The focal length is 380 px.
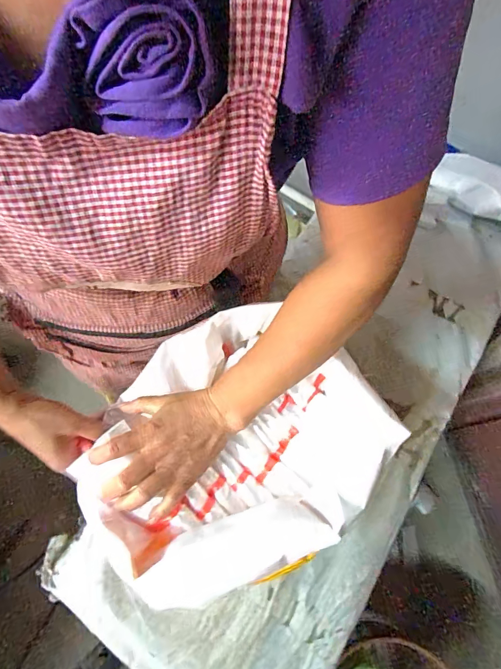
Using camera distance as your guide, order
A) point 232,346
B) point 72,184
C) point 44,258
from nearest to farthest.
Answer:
point 72,184 < point 44,258 < point 232,346

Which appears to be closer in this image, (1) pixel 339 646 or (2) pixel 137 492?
(2) pixel 137 492

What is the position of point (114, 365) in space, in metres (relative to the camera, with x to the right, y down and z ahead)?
(-0.204, 0.046, 0.568)

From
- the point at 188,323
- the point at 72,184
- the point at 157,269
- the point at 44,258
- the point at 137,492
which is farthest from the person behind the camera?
the point at 188,323

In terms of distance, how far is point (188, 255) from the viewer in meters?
0.25

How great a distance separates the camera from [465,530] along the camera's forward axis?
1052 mm

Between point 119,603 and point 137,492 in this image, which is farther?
point 119,603

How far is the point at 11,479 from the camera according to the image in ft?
3.47

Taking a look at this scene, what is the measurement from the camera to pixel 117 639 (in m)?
0.50

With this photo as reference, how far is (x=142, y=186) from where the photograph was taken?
0.671 feet

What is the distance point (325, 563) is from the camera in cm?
53.9

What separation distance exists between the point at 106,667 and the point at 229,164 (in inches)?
38.70

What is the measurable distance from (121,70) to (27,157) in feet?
0.21

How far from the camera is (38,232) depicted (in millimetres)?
206

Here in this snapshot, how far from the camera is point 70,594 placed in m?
0.53

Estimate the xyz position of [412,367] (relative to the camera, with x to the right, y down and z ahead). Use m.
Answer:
(0.276, 0.057, 0.644)

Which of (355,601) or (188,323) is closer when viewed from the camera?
(188,323)

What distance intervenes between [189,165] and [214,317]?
0.759ft

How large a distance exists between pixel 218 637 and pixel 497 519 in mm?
766

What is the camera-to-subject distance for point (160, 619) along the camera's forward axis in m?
0.51

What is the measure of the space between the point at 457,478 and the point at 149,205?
1185 mm

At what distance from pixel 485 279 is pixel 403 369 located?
247 millimetres

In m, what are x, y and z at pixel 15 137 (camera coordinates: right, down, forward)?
(-0.105, -0.088, 0.170)
